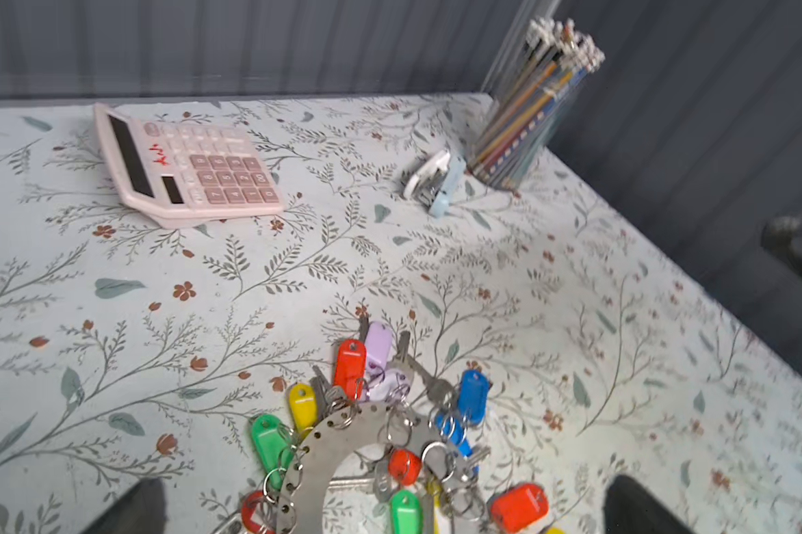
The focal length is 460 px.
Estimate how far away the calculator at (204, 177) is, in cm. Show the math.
Real size ≈ 14.2 cm
Edge pixels: (105, 161), (277, 190)
Size in pixels = √((277 - 105)² + (190 - 161)²) = 174 px
Distance from the camera = focal length × real size / size in pixels = 460 × 14.2 / 174 = 37.5 cm
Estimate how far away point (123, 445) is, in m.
0.27
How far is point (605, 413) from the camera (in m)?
0.41
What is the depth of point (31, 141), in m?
0.40
